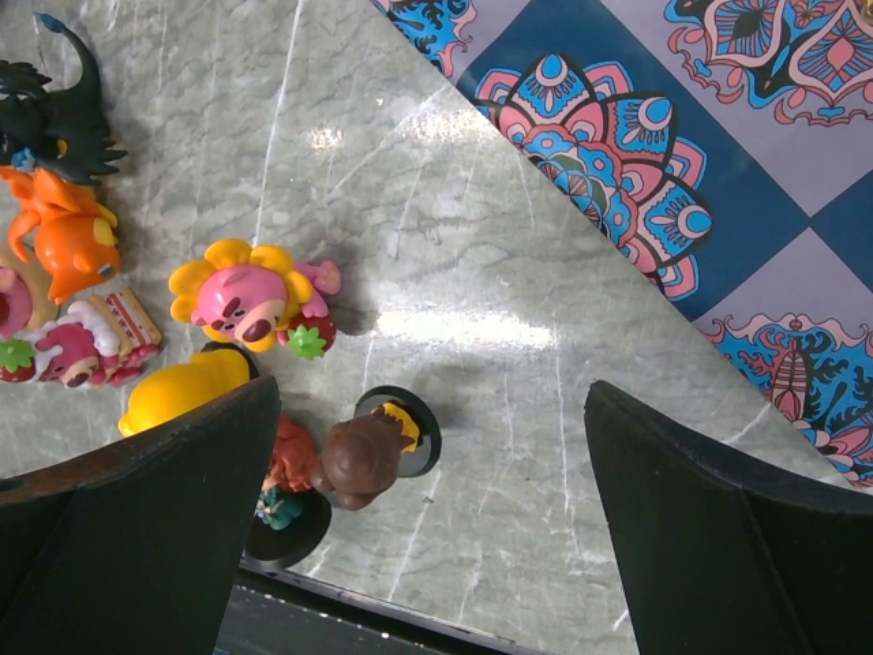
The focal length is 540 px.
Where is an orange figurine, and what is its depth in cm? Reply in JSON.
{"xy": [74, 244], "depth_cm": 27.2}
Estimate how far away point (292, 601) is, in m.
0.321
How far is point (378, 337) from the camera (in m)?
0.247
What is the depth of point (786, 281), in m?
0.168
